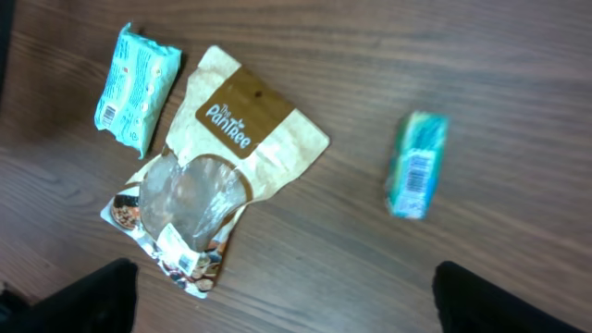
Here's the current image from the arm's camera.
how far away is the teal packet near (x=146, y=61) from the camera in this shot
Close to 29.6 centimeters.
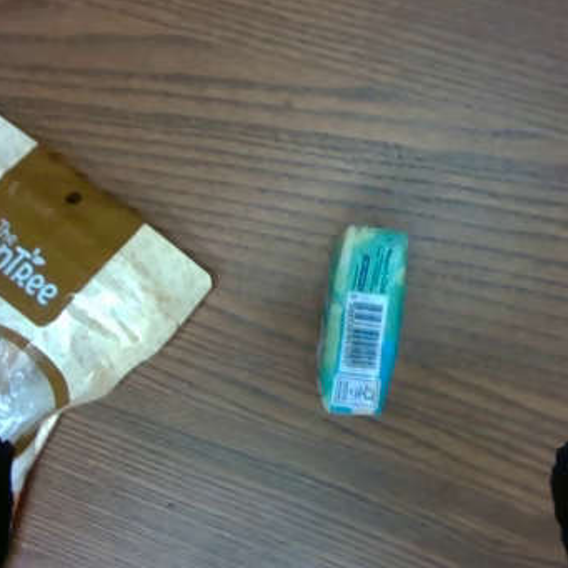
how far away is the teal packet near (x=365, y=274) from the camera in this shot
Close to 21.3 centimeters.
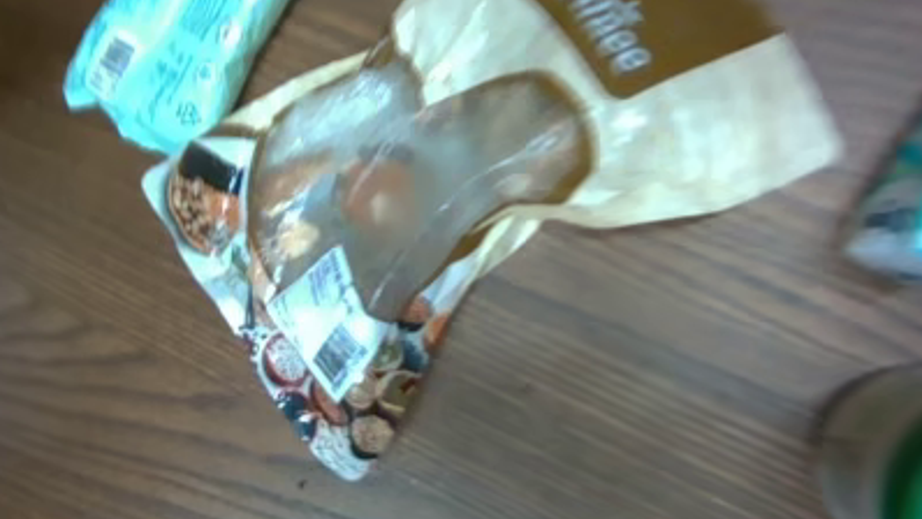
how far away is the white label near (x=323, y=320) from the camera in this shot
Close to 26.9 centimeters.
